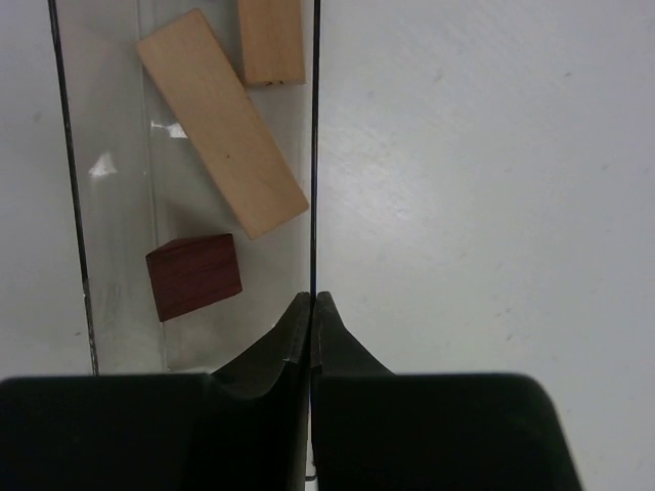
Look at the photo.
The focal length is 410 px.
If I drew a straight line from the dark reddish-brown cube at (192, 274) to the spot at (52, 217), how long would it be in millimetres? A rough figure will do.

68 millimetres

does the short tan post at (271, 42) sit further than 300 millimetres away from the lens
Answer yes or no.

no

Tell me the distance from the camera to the spot at (23, 169). Report lengths in millimetres. A rough figure will do.

169 millimetres

